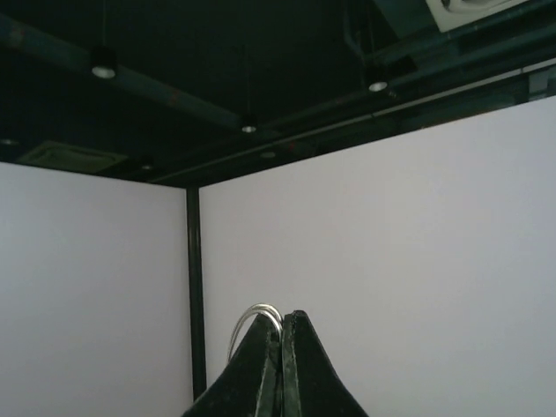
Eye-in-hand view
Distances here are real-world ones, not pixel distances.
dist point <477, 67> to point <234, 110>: 196 cm
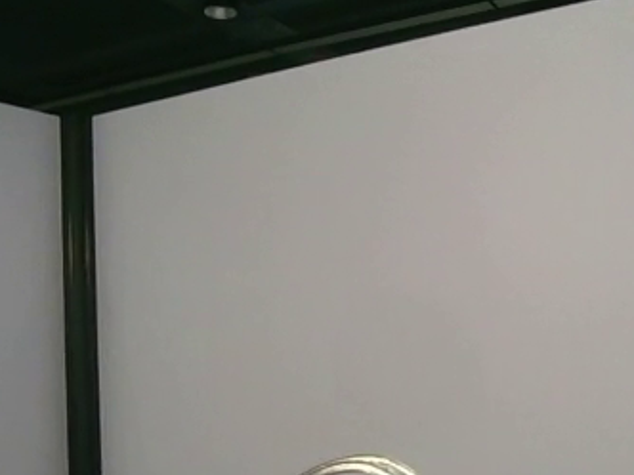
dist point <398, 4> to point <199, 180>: 255 cm
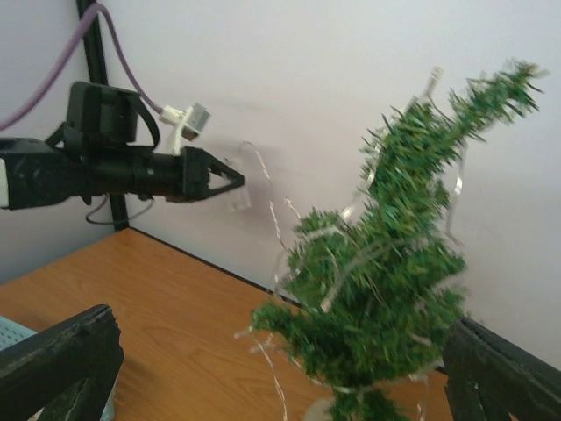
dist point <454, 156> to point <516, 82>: 6 cm
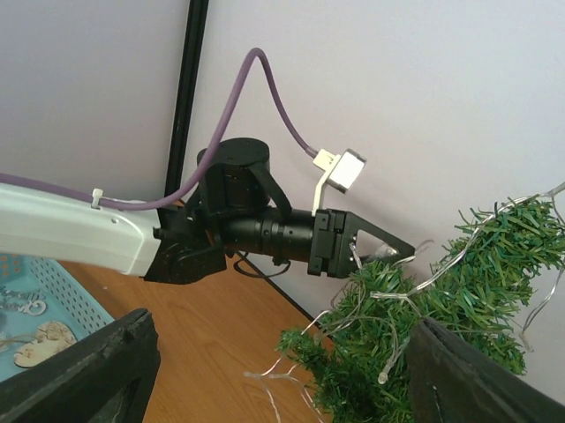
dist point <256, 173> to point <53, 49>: 55 cm
